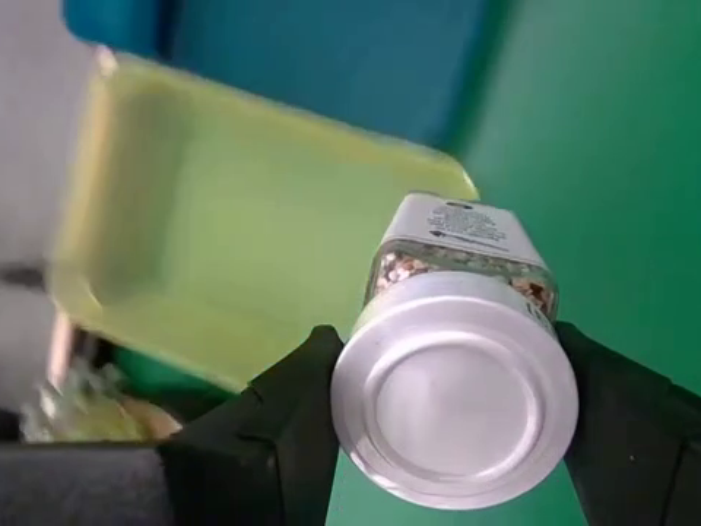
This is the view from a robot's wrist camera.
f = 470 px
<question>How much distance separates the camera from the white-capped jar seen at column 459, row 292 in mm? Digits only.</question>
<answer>80</answer>
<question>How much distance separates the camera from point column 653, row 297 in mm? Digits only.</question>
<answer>234</answer>
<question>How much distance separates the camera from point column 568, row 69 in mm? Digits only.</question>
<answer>235</answer>
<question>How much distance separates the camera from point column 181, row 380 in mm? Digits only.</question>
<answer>305</answer>
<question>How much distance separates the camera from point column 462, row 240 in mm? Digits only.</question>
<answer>105</answer>
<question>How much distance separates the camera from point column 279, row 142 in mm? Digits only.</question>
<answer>275</answer>
